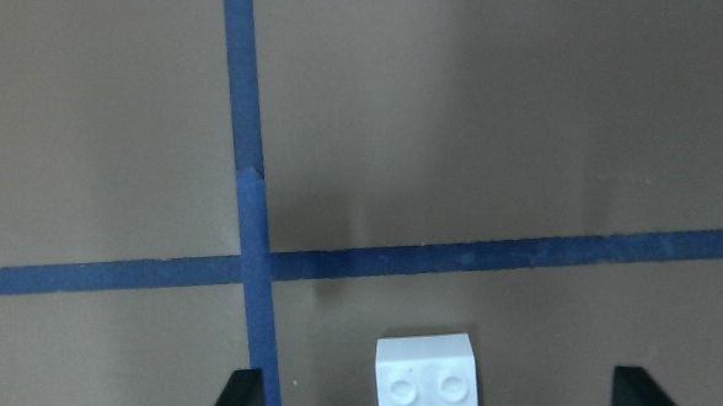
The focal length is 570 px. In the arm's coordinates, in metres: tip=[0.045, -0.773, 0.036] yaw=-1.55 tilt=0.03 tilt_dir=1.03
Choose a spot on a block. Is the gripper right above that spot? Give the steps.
Block: at (427, 385)
Going straight down, the gripper lands at: (435, 327)
Error right in the picture ≈ -0.003 m
Error up in the picture ≈ -0.014 m
Picture right, in the arm's axes = (cos(yaw), sin(yaw)) = (cos(-1.55), sin(-1.55)) = (0.021, -1.000)
Picture up, in the arm's axes = (-sin(yaw), cos(yaw)) = (1.000, 0.021)
Move = error right * picture right + error up * picture up = -0.003 * (0.021, -1.000) + (-0.014) * (1.000, 0.021) = (-0.014, 0.003) m
New position = tip + move = (0.045, -0.773) + (-0.014, 0.003) = (0.031, -0.770) m
Distance to move = sqrt((-0.014)^2 + 0.003^2) = 0.014 m
Lined up (within 0.02 m)? 0.014 < 0.02, so yes
